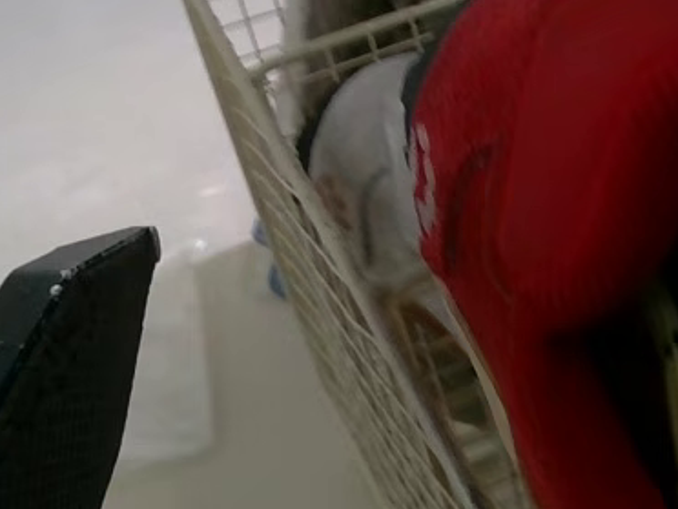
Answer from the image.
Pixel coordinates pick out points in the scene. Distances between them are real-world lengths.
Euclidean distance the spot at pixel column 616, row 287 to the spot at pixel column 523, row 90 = 2.5 cm
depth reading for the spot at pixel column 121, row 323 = 8.8 cm
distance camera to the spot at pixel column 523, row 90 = 8.2 cm
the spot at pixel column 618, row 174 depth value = 6.7 cm
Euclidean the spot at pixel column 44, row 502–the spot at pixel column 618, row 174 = 6.2 cm
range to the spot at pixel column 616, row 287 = 7.4 cm
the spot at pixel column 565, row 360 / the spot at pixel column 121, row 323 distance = 5.2 cm
